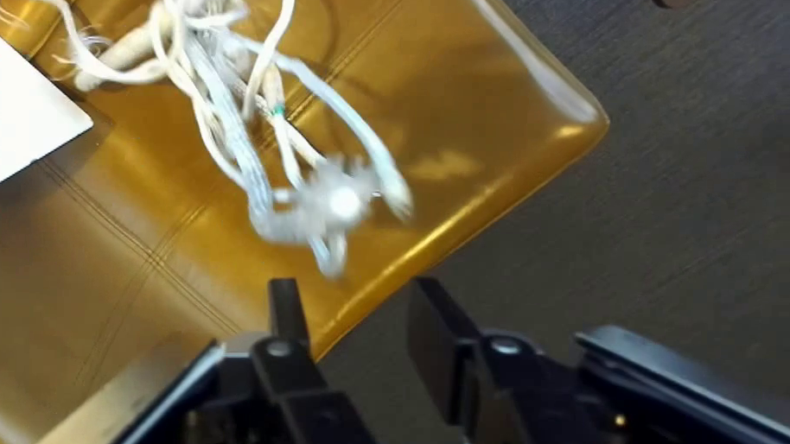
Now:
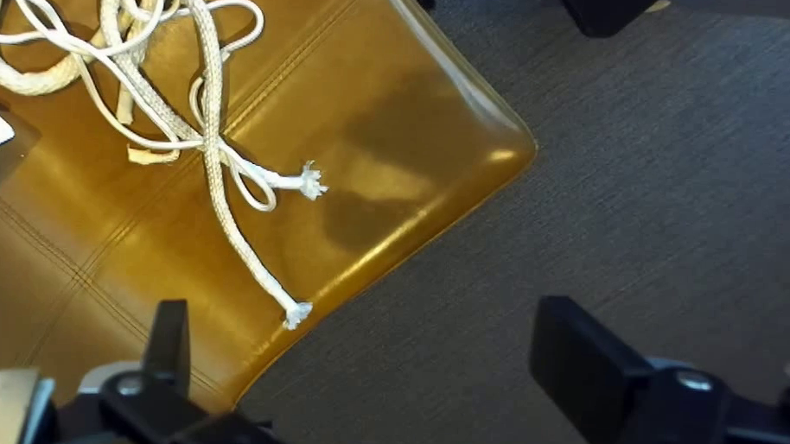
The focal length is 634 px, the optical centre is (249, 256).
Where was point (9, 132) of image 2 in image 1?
[88, 122]
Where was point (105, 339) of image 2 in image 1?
[177, 319]
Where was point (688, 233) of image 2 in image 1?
[759, 208]
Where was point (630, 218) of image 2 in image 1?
[696, 194]
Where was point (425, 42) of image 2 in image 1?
[492, 20]
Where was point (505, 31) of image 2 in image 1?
[563, 4]
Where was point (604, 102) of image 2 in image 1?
[669, 73]
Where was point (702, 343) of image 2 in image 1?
[773, 322]
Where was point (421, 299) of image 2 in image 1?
[475, 279]
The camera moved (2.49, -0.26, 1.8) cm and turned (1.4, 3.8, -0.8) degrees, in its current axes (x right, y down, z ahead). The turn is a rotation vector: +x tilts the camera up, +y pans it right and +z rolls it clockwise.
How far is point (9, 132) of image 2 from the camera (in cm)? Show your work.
Match in image 1: (88, 122)
Lens distortion: small
Corrected for the turn = (88, 122) rotated by (-1.4, -3.8, 0.8) degrees = (45, 133)
Shift in x = 45 − 9 = 36 px
Pixels from centre = 45 − 249 = -204 px
Depth = (focal length × move right − pixels from centre × move ahead) ÷ shift = (634 × 2.49 − (-204) × 1.8) ÷ 36 = (1578.66 − (-367.2)) ÷ 36 = 1945.86 ÷ 36 = 54.1 cm
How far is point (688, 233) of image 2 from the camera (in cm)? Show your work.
Match in image 1: (759, 208)
Lens distortion: small
Corrected for the turn = (759, 208) rotated by (-1.4, -3.8, 0.8) degrees = (693, 232)
Shift in x = 693 − 688 = 5 px, too small to triangulate
Estimated depth ≈ 143.6 cm
